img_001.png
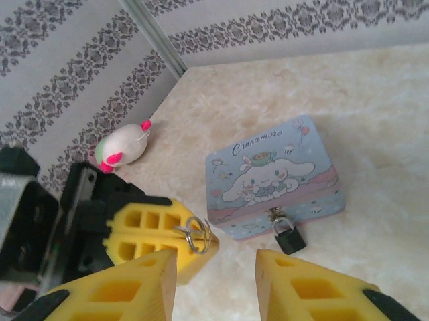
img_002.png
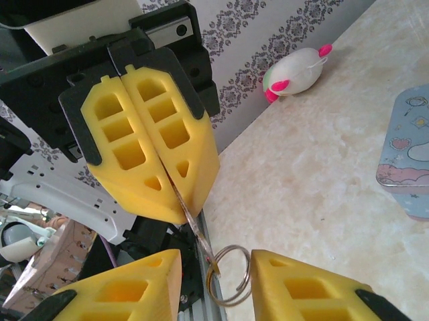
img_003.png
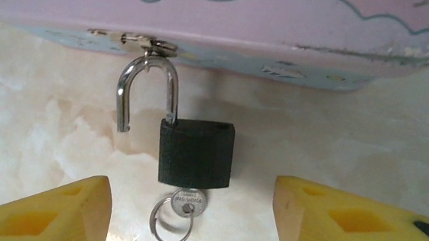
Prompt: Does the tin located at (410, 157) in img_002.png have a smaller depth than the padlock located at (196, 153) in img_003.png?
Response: No

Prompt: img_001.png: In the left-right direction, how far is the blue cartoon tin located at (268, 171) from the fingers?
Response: Right 2.9 inches

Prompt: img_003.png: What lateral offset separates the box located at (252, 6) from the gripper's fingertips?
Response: Right 0.6 inches

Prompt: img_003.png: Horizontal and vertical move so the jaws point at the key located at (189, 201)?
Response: Left 0.0 inches, then down 1.7 inches

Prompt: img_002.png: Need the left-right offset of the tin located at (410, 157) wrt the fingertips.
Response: Right 7.3 inches

